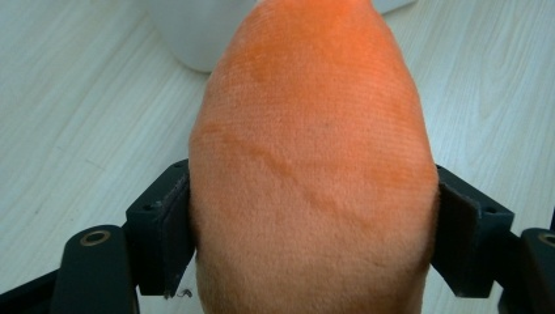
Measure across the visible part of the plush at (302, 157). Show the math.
Real span: about 6.4 cm
Edges: (190, 157), (431, 157)
Apparent span = 431 - 190 = 241 px
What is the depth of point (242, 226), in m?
0.067
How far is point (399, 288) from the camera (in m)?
0.066
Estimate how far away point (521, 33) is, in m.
0.253
